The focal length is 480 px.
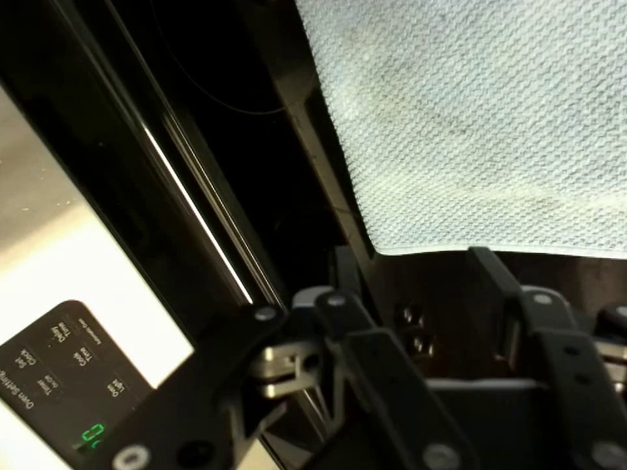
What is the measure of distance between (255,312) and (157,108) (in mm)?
367

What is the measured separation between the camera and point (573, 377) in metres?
0.09

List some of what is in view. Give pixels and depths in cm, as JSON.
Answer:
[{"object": "towel", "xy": [532, 130], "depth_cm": 27.2}]

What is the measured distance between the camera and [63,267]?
349 mm

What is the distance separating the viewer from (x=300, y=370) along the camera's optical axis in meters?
0.12

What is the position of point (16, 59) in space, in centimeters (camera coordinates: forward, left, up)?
(33.7, 20.5, 12.1)

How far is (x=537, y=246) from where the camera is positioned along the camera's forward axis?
326 mm

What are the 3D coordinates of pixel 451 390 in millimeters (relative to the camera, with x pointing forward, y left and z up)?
(96, -28, -32)

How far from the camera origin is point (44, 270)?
1.119 ft

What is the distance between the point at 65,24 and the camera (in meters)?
0.38

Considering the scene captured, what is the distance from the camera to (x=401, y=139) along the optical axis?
0.31 meters

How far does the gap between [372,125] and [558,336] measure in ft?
0.77

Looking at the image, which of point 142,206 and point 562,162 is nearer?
point 562,162

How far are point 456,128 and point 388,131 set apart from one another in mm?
44

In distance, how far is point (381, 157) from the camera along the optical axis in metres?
0.33

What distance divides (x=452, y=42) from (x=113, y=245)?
279 millimetres

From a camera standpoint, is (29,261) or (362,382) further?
(29,261)

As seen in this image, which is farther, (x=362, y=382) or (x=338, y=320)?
(x=338, y=320)
